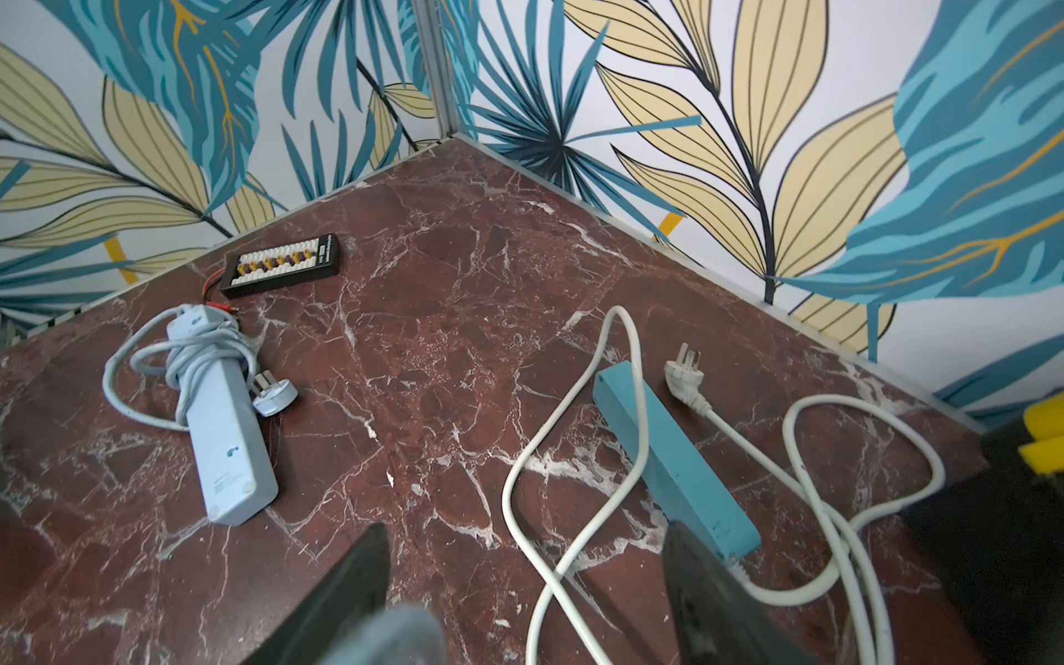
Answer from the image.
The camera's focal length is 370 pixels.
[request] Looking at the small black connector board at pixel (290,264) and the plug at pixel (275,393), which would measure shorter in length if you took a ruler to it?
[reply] The plug
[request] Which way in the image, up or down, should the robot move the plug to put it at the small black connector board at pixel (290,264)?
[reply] Up
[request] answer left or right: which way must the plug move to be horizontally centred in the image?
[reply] Right
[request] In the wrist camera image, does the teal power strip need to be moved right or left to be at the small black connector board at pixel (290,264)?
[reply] Left
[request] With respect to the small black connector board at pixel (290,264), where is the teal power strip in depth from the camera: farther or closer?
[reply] Closer
